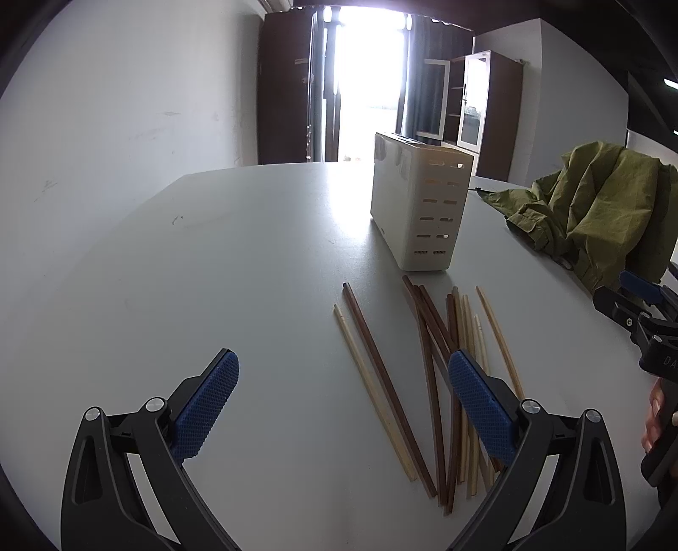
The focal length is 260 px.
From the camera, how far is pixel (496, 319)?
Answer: 271 mm
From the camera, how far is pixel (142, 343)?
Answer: 215 mm
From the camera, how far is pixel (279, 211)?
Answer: 497 mm
